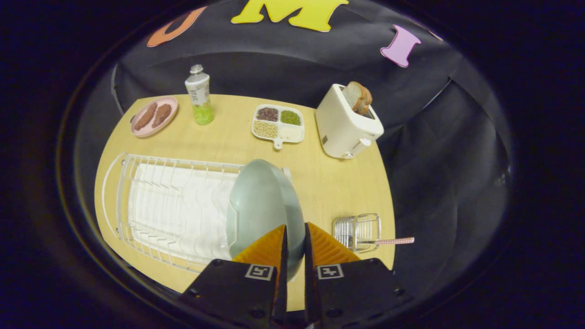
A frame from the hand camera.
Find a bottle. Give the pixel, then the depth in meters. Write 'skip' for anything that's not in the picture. (199, 95), 0.254 metres
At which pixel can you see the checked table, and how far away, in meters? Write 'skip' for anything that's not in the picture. skip
